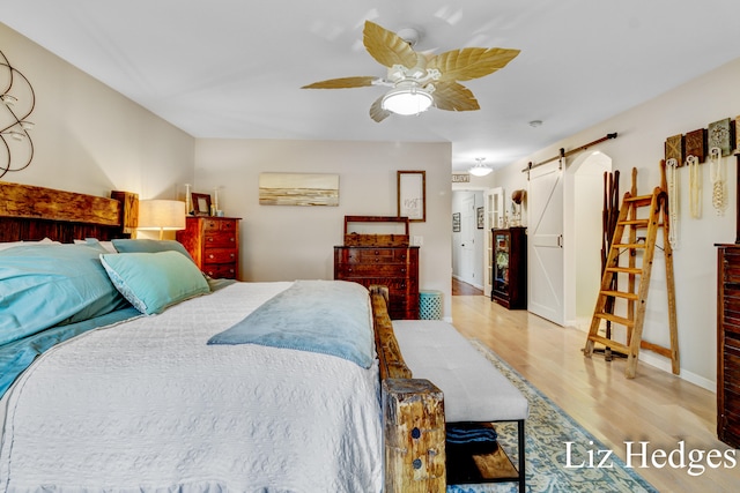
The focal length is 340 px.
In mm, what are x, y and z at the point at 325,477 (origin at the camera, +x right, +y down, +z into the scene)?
(-119, 619, 913)

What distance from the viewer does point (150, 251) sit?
2240 mm

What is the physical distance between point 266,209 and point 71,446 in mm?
3701

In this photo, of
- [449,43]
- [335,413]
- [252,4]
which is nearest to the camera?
[335,413]

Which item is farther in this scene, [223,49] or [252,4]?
[223,49]

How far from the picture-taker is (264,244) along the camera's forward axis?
4457 mm

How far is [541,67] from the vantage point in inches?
99.0

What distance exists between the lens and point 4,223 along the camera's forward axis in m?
1.96

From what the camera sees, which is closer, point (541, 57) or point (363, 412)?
point (363, 412)

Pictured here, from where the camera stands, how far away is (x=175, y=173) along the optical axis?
3.92 m

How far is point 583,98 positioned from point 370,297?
2.64 m

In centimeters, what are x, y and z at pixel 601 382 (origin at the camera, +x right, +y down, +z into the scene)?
(181, 107, 266)

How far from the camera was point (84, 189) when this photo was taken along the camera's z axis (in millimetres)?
2645

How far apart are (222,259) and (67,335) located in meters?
2.62

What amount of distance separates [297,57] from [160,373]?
2188mm

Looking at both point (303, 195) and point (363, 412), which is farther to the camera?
point (303, 195)

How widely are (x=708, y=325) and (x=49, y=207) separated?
4714 millimetres

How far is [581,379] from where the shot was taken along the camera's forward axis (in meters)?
2.73

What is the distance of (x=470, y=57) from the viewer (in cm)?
171

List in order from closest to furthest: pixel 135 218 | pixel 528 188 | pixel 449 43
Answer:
pixel 449 43 < pixel 135 218 < pixel 528 188

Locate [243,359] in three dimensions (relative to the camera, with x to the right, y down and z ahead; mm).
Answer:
(-393, 352, 1058)

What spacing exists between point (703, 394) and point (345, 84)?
3.31 m

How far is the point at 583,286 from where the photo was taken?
460 cm
